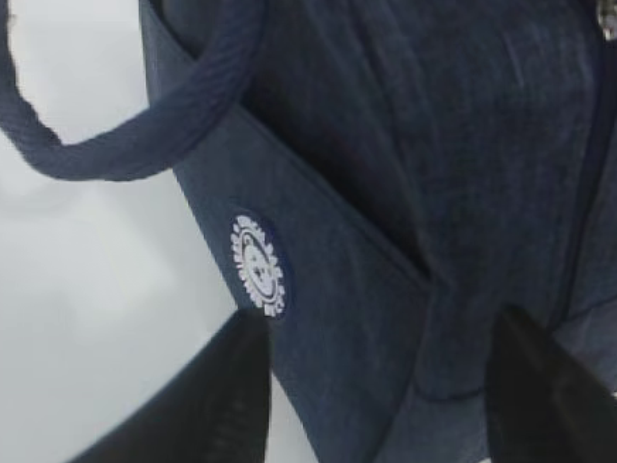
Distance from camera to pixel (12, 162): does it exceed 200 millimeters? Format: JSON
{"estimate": true}
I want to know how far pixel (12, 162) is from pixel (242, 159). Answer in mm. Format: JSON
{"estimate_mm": 197}
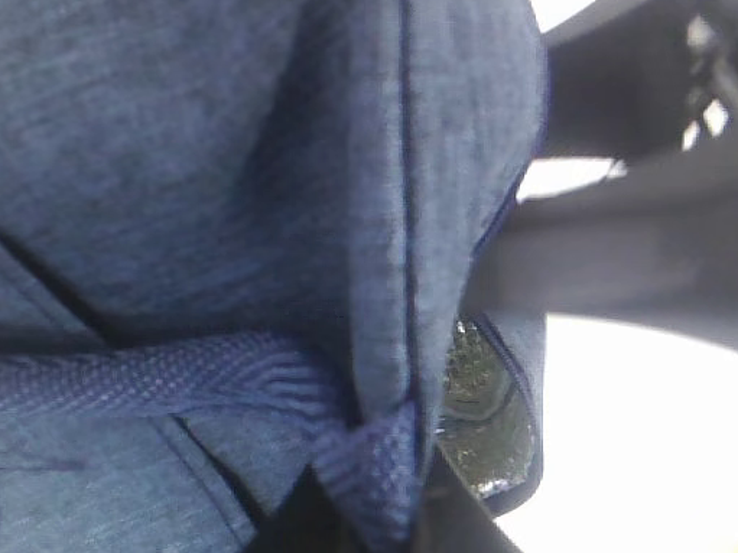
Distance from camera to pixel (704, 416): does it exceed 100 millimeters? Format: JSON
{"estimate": true}
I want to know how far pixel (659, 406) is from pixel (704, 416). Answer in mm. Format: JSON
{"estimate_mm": 27}
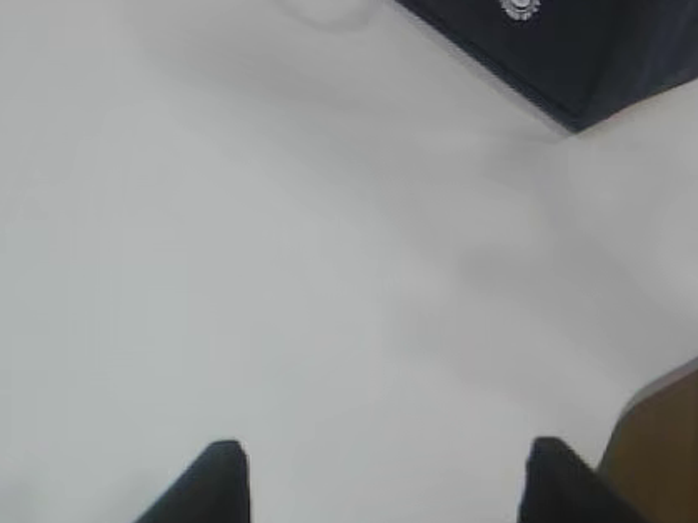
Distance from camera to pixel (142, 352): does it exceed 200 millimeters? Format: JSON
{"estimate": true}
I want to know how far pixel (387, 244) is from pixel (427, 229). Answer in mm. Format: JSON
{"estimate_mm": 24}
